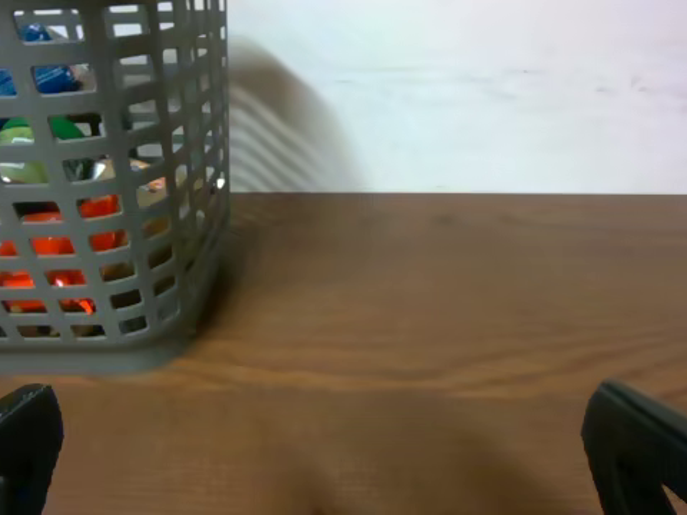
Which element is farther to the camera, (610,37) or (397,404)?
(610,37)

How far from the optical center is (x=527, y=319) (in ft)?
1.297

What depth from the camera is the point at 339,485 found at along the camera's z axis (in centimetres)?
26.6

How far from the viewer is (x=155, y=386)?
331mm

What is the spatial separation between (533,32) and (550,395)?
40.9 centimetres

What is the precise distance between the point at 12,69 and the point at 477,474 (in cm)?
32.2

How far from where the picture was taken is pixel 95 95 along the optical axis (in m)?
0.225

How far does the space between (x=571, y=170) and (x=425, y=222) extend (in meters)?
0.216

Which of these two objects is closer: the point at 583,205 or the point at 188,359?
the point at 188,359

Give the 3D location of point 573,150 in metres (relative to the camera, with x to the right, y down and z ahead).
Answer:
(0.290, -0.135, 0.592)

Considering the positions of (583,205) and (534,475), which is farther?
(583,205)

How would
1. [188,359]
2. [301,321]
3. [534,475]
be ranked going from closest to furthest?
[534,475] → [188,359] → [301,321]

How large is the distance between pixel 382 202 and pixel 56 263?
405 millimetres

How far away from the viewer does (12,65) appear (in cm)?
20.9

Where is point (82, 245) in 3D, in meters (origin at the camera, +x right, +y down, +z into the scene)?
(-0.153, -0.007, 0.265)

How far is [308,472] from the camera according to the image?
0.895 ft

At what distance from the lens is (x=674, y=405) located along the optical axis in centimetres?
31.5

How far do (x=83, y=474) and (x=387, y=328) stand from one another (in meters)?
0.235

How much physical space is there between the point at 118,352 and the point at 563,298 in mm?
372

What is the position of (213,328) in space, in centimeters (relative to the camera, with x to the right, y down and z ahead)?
(-10.9, 6.0, 38.8)

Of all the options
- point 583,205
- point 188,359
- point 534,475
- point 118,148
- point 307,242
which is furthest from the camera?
point 583,205

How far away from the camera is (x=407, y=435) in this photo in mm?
296

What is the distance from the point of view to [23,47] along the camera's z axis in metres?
0.206
